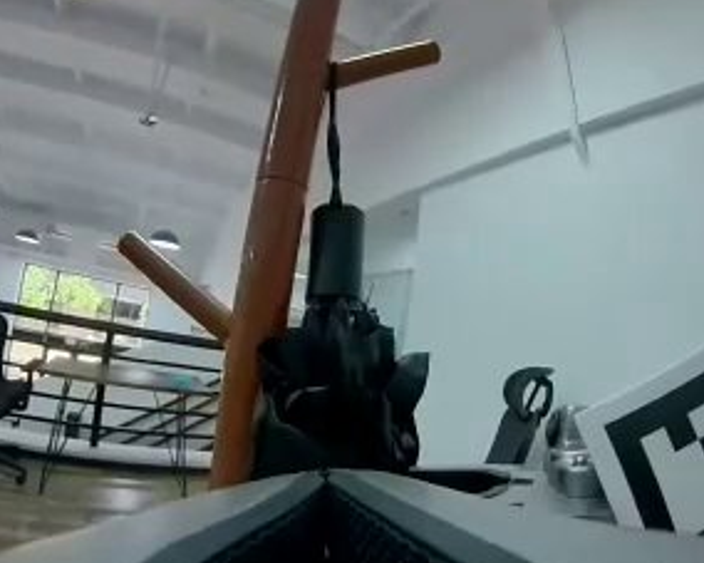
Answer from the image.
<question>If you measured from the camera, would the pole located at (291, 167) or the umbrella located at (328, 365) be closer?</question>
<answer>umbrella</answer>
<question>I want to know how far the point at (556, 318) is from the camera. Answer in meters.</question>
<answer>1.45</answer>
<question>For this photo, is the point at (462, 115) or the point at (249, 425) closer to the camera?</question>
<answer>point at (249, 425)</answer>
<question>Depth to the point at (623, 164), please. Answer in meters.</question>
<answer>1.31</answer>
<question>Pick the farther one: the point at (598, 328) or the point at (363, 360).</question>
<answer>point at (598, 328)</answer>
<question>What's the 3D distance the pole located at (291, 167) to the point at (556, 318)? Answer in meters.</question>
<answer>1.53</answer>
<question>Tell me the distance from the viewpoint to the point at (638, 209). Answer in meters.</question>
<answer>1.24</answer>
